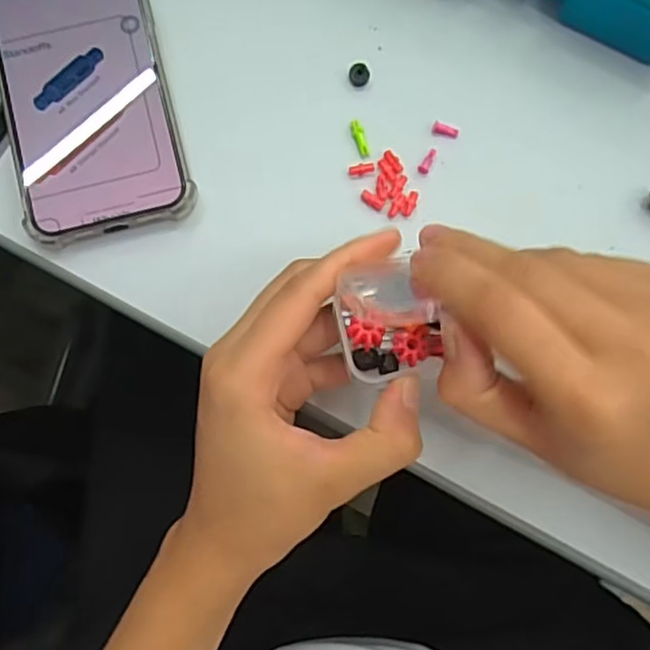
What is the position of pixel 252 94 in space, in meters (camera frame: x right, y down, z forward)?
(-0.037, -0.118, 0.327)

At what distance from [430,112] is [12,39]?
0.698 feet

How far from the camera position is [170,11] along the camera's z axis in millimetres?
326

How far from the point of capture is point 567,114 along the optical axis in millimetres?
325

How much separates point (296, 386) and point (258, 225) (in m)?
0.089

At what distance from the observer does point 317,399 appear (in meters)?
0.301

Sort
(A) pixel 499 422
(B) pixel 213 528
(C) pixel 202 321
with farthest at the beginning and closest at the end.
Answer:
(C) pixel 202 321 → (B) pixel 213 528 → (A) pixel 499 422

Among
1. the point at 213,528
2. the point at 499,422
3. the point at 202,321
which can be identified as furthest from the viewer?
the point at 202,321

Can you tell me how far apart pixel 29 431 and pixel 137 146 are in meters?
0.354

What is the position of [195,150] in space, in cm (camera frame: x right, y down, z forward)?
(-6.5, -8.8, 32.0)

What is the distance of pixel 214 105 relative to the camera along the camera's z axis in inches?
12.77

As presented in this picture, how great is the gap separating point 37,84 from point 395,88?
179mm

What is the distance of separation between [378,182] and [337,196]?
0.021 m

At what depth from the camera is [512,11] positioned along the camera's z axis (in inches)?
13.11

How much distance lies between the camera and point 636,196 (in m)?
0.317

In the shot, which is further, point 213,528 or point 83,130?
point 83,130

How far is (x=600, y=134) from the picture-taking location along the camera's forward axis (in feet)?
1.062

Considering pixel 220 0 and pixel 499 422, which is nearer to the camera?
pixel 499 422

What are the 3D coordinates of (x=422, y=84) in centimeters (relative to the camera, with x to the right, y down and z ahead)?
(5.0, -12.3, 32.8)

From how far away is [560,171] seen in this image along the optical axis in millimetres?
320

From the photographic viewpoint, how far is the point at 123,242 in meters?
0.311
